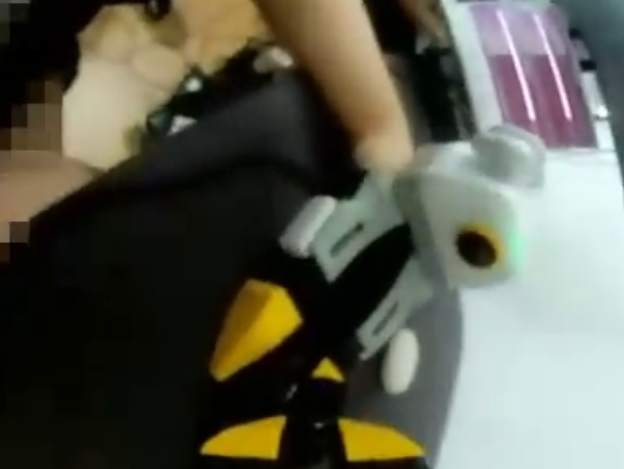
[request] I want to know how far the spot at 55,413 is from the camera.
[reply] 7.9 centimetres
[request] Report the depth value at the spot at 212,353.
[reply] 14.2 centimetres
[request] At what distance from the camera does the spot at 490,107 appear?
[reply] 57.6 centimetres
[request] does the spot at 440,403 exceed 30 centimetres in distance from the camera
[reply] yep
[request] I'm trying to tell which is farther from the camera, the spot at 406,432 or the spot at 531,416.
[reply] the spot at 531,416
